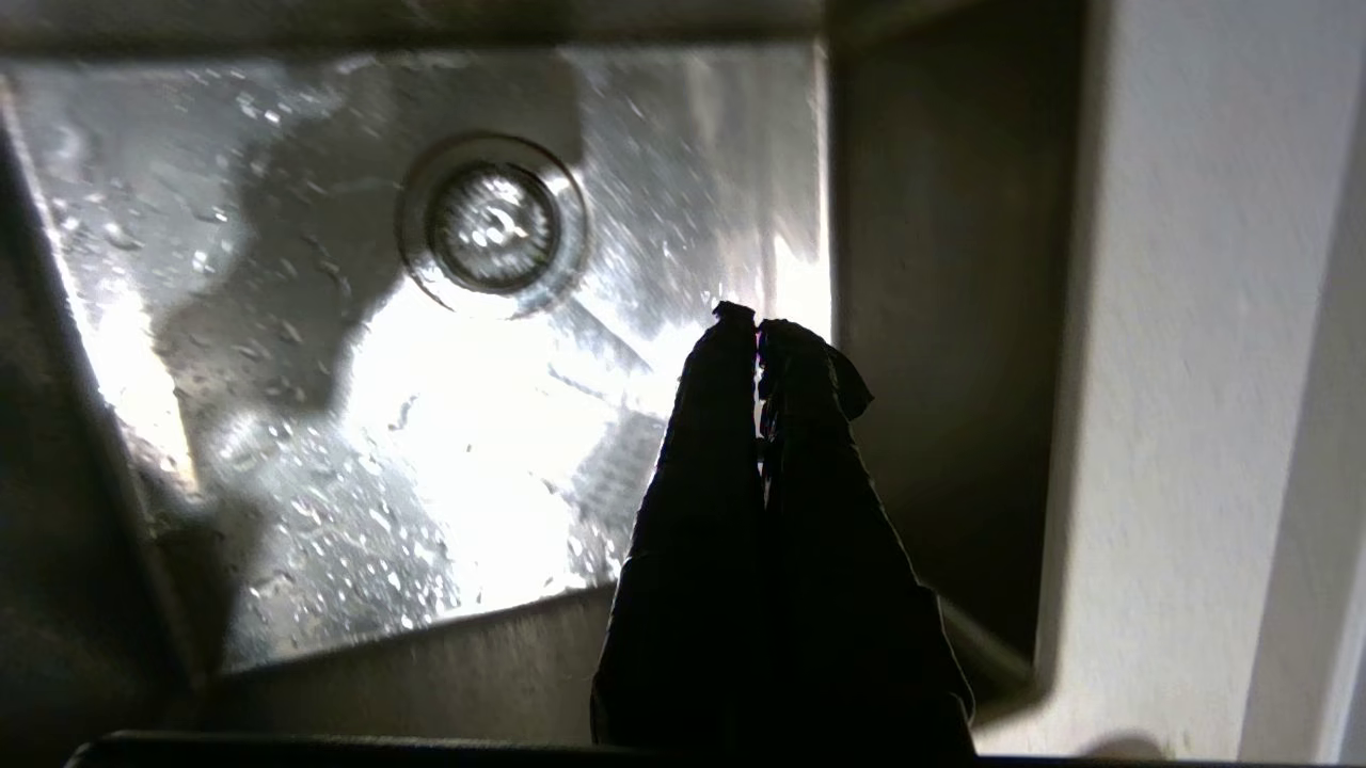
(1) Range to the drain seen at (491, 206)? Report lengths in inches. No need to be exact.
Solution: about 17 in
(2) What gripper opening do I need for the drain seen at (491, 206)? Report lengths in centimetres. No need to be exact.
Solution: about 11 cm
